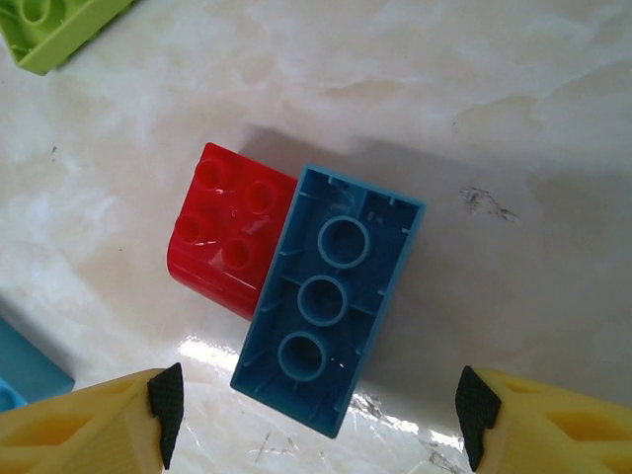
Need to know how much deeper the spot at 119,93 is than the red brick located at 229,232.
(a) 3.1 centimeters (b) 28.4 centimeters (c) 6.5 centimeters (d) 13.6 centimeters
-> (a)
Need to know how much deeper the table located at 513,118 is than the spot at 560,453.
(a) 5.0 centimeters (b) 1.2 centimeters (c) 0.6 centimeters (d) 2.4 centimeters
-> (a)
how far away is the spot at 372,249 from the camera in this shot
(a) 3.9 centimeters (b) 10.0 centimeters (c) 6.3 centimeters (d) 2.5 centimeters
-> (b)
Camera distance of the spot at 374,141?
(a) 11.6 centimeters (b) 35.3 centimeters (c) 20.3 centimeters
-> (a)
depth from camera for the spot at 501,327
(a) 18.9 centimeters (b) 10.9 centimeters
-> (b)
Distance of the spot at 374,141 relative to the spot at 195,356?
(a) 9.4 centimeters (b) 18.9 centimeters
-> (a)
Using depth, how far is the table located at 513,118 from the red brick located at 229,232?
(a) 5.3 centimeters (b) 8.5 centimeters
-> (b)
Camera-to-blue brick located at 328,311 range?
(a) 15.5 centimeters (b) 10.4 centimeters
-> (b)
